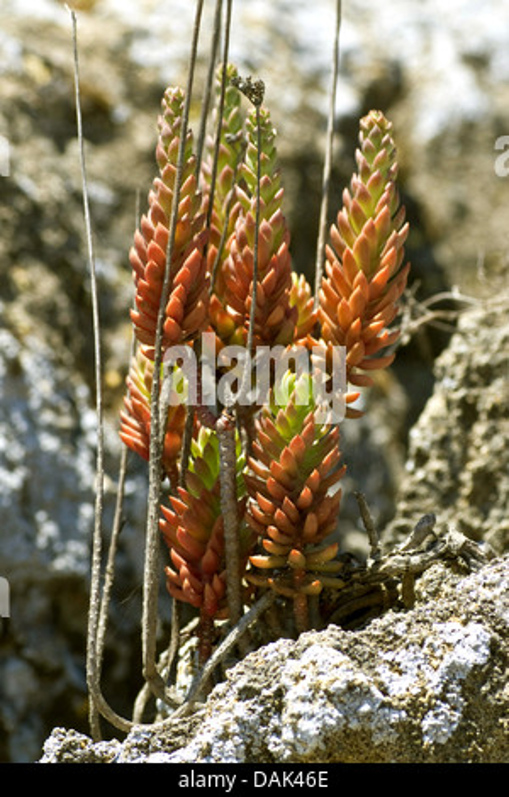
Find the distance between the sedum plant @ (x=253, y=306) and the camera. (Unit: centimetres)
26.1cm
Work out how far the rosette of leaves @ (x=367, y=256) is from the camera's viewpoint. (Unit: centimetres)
26.7cm
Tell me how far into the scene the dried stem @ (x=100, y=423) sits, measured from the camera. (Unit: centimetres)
26.2cm
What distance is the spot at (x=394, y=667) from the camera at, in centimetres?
24.2cm
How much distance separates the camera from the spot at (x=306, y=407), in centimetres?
26.0cm
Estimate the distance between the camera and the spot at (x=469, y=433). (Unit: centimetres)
36.4cm
